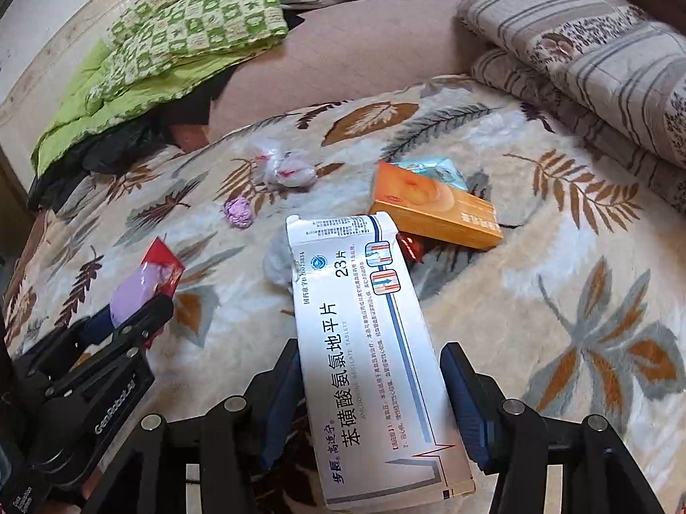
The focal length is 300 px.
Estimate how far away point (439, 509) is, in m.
0.115
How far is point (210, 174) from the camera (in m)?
0.376
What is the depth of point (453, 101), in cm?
41.6
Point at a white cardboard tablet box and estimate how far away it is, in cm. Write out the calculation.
Pixel: (368, 362)
Edge pixels: (301, 370), (432, 347)
Size in the image = sqrt((432 - 301)^2 + (370 - 347)^2) = 133 px
Actual size ≈ 5.0 cm
Distance from the camera = focal length * actual size / size in the image = 300 * 5.0 / 133 = 11.3 cm
